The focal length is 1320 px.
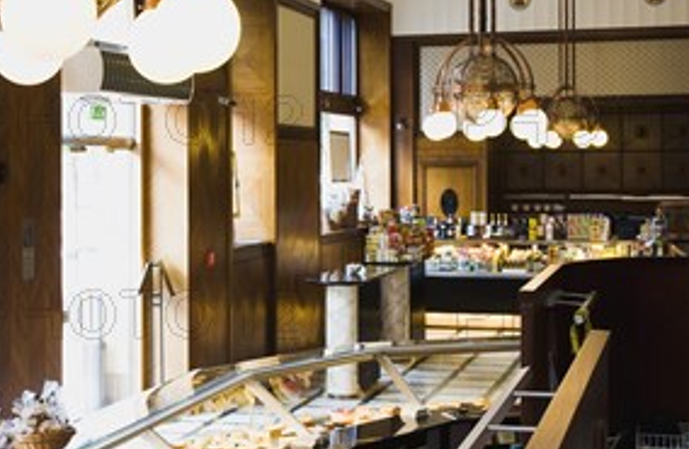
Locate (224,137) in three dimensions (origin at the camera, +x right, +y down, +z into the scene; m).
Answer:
(-0.96, -0.70, 10.52)

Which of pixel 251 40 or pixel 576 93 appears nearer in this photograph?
pixel 251 40

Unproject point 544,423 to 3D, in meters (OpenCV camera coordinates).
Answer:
(0.36, 0.37, 2.51)

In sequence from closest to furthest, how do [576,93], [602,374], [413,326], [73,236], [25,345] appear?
[602,374] → [25,345] → [73,236] → [413,326] → [576,93]

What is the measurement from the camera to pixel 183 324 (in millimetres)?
9714

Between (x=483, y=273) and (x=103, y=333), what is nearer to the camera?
(x=103, y=333)

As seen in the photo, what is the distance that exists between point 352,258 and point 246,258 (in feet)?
11.8

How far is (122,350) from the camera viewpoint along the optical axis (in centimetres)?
946

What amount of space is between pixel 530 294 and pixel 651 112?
44.6 ft

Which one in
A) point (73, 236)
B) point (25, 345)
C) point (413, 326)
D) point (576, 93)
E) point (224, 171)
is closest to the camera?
point (25, 345)

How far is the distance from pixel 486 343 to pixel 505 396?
1761 millimetres

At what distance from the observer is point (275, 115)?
1167 cm

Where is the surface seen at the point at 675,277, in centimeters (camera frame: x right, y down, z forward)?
(138, 22, 574)

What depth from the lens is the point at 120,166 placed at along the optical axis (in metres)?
9.40

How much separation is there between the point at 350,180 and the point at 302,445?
11.8 meters

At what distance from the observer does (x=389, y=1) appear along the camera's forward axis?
16849mm

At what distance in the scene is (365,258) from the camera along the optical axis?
1368 centimetres

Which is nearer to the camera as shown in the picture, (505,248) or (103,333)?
(103,333)

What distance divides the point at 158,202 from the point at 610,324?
473cm

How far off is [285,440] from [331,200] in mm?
10531

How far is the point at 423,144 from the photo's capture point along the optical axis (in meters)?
17.1

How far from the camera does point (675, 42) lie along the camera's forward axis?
16534 mm

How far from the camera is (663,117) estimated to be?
57.6 feet
